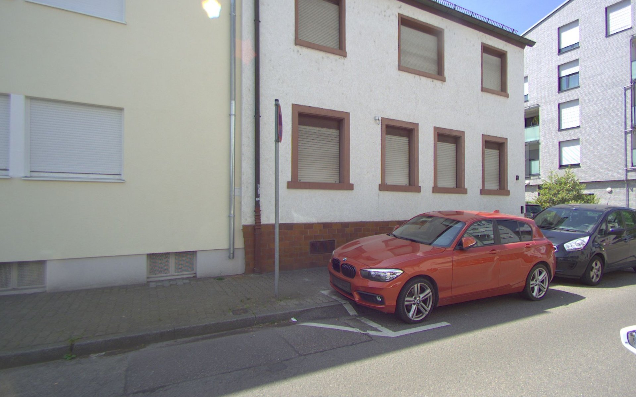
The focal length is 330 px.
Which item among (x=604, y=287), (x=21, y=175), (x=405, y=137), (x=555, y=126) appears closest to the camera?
(x=21, y=175)

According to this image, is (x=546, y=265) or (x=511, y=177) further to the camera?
(x=511, y=177)

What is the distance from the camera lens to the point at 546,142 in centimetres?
2622

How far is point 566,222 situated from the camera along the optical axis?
28.3 ft

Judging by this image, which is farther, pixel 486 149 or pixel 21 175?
pixel 486 149

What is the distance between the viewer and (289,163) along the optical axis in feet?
24.0

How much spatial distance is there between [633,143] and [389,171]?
2481 centimetres

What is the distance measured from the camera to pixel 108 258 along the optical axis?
19.1 feet

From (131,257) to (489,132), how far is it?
10.6m

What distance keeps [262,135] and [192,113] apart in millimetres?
1437

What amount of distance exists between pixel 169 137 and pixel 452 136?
7903 mm

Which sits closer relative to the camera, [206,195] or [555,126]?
[206,195]

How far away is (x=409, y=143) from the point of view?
359 inches

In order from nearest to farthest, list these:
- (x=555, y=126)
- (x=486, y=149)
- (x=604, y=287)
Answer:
1. (x=604, y=287)
2. (x=486, y=149)
3. (x=555, y=126)

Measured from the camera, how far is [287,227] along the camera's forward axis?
7210 mm

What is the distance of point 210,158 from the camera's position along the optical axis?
660 cm

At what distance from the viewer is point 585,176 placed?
23934 millimetres

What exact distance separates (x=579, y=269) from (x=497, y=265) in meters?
3.00

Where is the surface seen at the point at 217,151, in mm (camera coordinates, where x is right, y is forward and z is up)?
(-2104, 6678, 984)

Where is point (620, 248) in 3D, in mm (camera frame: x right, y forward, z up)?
(6901, 7488, -1045)

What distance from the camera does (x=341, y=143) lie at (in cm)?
795

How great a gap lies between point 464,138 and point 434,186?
195 cm

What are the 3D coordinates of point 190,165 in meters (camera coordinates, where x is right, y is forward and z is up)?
(-2.56, 6.44, 0.67)
